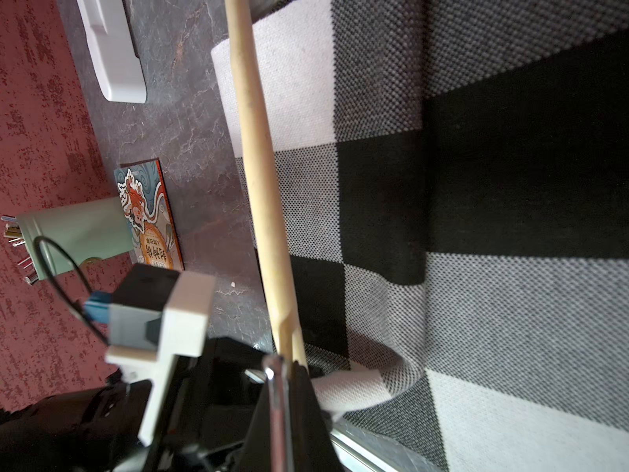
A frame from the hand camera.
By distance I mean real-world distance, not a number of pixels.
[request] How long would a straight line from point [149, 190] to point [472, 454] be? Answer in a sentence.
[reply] It's about 44.2 cm.
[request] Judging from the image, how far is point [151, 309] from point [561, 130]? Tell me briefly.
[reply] Best guess: 18.0 cm.
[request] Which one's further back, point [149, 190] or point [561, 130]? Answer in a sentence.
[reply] The farther one is point [149, 190].
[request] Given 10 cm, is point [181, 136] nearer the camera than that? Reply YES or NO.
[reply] NO
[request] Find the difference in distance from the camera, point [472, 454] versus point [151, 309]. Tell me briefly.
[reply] Estimated 6.8 cm.
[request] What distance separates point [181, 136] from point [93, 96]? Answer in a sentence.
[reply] That's roughly 32.0 cm.
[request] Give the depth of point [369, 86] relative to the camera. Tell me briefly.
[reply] 13.5 cm.
